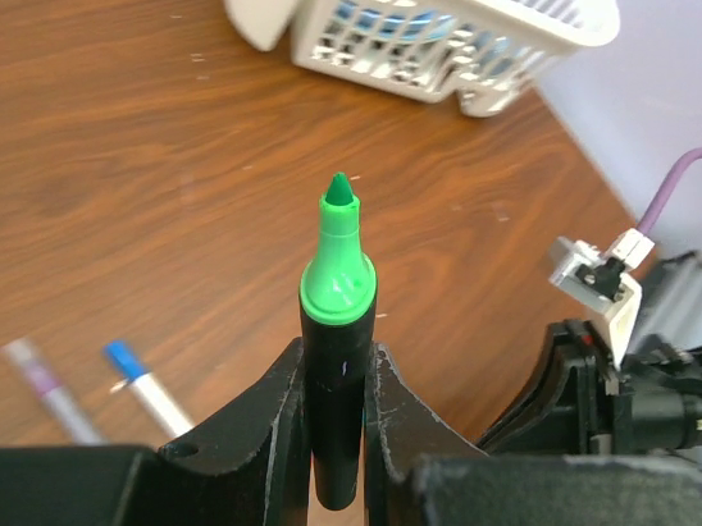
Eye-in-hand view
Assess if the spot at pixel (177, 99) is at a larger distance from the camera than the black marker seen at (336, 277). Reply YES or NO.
YES
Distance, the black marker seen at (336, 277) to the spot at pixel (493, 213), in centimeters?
Straight line: 48.9 cm.
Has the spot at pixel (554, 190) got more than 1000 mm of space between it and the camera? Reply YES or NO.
NO
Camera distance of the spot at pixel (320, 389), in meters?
0.114 m, roughly.
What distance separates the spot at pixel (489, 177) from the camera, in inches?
Maybe 22.7 in.
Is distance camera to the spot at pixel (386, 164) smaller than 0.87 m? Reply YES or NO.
YES
